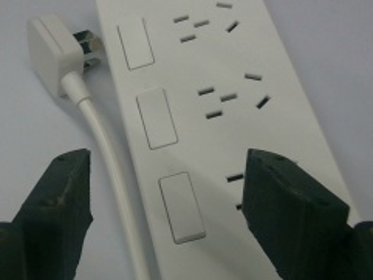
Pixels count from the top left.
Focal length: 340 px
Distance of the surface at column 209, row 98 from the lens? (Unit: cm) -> ~16.4 centimetres.
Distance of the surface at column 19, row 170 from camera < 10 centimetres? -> No.
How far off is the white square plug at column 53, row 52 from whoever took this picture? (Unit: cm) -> ~16.2 centimetres.
